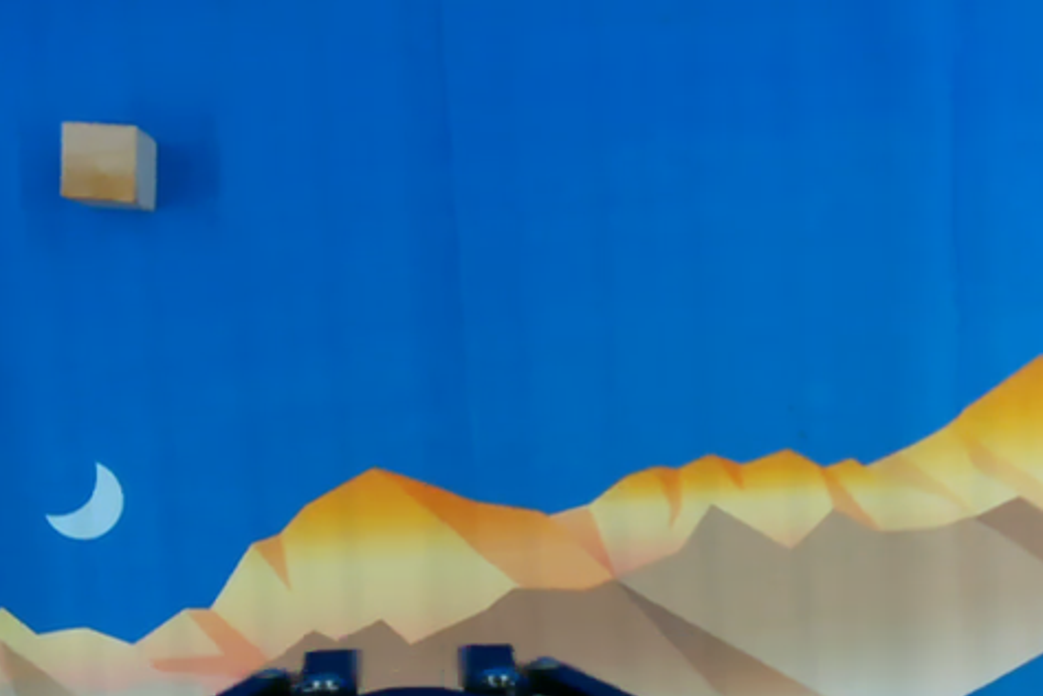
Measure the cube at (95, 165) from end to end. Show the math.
Real size: about 3.7 cm
Endpoints: (62, 163), (154, 169)
Size in the image = sqrt((154 - 62)^2 + (169 - 163)^2) = 92 px
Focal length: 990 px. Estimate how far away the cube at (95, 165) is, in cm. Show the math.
Distance from the camera = focal length * real size / size in the image = 990 * 3.7 / 92 = 39.8 cm
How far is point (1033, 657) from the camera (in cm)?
44.5
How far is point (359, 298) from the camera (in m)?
0.442
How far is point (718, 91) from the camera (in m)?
0.430
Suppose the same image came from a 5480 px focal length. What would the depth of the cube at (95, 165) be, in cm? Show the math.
Distance from the camera = focal length * real size / size in the image = 5480 * 3.7 / 92 = 220.4 cm
